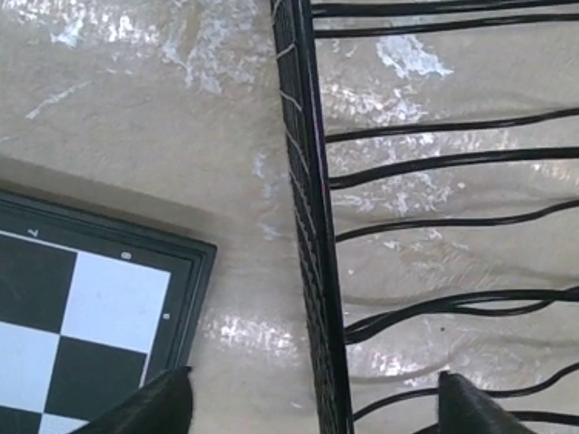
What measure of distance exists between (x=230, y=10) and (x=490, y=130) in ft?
0.394

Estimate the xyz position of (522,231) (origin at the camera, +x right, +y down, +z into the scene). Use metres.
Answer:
(0.108, 0.007, 0.298)

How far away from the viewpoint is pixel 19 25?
266mm

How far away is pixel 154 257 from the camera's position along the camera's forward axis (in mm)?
267

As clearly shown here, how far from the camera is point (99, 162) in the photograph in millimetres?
278

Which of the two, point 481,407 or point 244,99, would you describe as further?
point 244,99

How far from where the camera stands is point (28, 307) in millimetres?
267

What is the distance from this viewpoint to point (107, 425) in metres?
0.107

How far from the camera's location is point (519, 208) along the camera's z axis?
0.296 metres

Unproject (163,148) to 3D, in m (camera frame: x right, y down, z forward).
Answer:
(-0.050, -0.027, 0.279)

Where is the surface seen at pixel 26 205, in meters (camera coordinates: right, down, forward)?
(-0.098, -0.004, 0.260)

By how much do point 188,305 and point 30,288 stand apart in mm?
61

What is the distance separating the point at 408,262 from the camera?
0.297 metres

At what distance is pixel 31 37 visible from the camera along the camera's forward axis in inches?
10.52

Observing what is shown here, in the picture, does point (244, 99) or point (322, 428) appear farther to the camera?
point (322, 428)

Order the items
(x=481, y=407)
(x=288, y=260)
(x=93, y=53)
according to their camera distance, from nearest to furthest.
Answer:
(x=481, y=407) → (x=93, y=53) → (x=288, y=260)

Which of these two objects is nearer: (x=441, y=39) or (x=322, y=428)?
(x=441, y=39)

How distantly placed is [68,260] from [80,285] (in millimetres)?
11

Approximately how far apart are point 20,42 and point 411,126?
158mm

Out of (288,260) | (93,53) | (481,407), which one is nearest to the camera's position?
(481,407)

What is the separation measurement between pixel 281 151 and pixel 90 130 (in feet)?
0.251

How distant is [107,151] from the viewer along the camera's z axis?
278mm

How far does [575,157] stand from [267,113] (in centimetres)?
14.0
